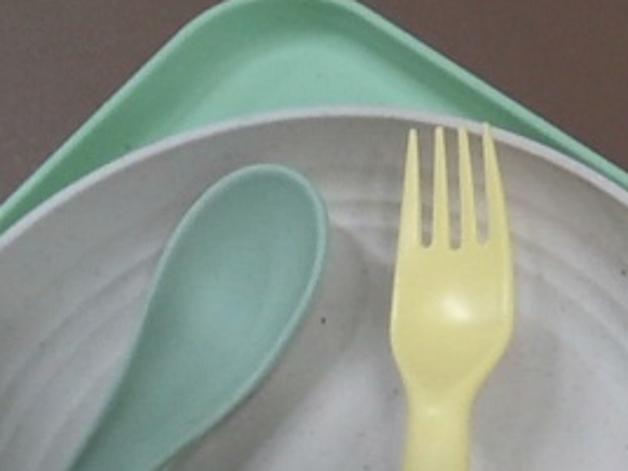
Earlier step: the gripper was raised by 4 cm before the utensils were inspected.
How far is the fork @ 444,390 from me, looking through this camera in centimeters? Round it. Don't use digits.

seventeen centimetres

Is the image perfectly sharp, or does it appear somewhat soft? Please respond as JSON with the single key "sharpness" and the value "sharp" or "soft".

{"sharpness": "soft"}

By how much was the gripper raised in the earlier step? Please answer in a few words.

By 4 cm.

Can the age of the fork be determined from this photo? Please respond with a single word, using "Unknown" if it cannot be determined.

Unknown

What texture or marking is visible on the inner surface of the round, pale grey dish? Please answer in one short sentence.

The inner surface shows faint curved ridges and a few small dark specks.

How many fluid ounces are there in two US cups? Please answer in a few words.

16 US fluid ounces.

